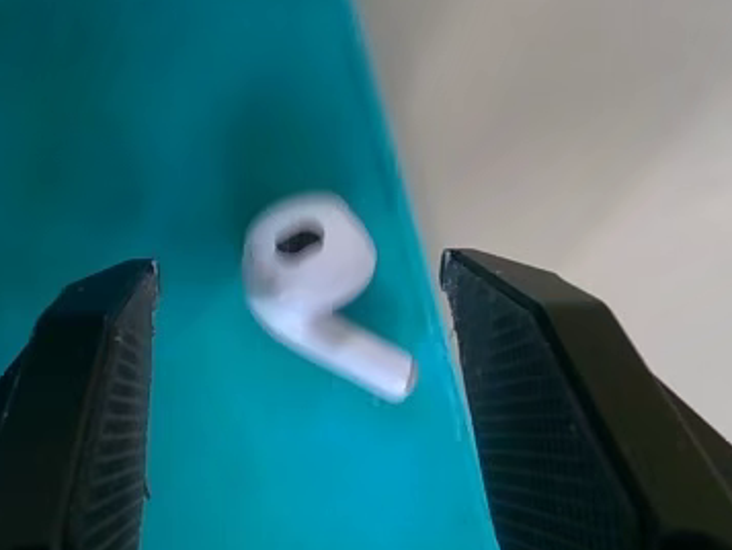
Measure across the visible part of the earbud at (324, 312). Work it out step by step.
Real size ≈ 2.6 cm
Endpoints: (287, 202), (347, 379)
Size in the image = √((347 − 287)² + (379 − 202)²) = 187 px
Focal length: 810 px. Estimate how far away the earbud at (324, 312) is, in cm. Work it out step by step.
Depth = focal length × real size / size in the image = 810 × 2.6 / 187 = 11.3 cm
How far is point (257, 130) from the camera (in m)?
0.116
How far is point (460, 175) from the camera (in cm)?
12.6
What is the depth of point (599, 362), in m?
0.071
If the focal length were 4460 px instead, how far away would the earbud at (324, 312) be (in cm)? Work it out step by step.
Depth = focal length × real size / size in the image = 4460 × 2.6 / 187 = 62.0 cm
